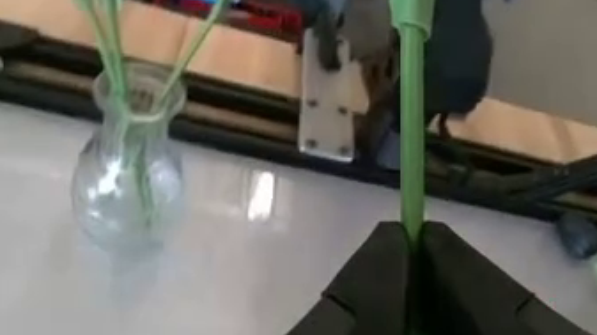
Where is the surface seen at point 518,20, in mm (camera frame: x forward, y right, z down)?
(2736, 1093, -732)

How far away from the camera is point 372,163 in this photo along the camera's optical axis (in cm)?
51.9

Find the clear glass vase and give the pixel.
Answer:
[133,178]

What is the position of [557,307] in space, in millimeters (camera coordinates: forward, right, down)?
(485, 228, 123)

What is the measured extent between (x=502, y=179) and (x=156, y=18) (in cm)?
38.7

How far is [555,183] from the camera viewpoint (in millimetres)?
522

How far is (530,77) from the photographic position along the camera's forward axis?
2418mm

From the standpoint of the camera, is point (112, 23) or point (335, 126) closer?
point (112, 23)

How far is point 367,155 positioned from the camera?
518 millimetres

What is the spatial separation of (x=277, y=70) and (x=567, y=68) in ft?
7.772

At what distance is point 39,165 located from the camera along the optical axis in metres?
0.452

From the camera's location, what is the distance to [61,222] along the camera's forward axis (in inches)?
16.74

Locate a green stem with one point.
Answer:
(413, 135)

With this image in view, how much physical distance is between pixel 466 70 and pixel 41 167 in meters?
0.331

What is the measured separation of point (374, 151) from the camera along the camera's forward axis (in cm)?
51.2

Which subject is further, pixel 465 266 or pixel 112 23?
pixel 112 23

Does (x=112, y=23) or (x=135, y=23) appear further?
(x=135, y=23)

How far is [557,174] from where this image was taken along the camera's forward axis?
0.522 m

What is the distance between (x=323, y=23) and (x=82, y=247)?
348 mm
